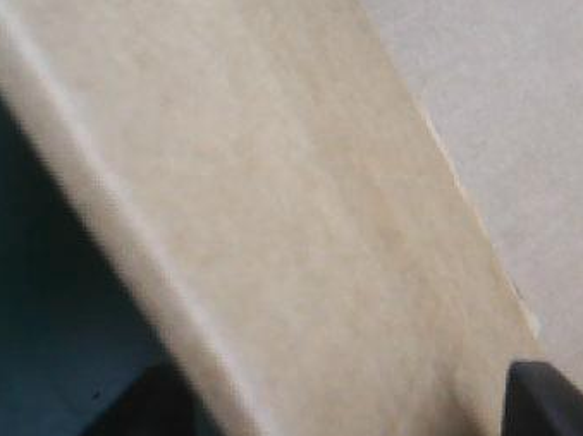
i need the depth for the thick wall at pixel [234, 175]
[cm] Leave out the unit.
9.2
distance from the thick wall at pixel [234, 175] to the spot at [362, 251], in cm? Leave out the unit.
3.1
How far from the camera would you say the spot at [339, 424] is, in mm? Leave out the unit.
90
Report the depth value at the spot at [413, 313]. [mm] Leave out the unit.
126
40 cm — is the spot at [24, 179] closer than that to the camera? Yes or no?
Yes.
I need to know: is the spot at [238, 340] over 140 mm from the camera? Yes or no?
No.
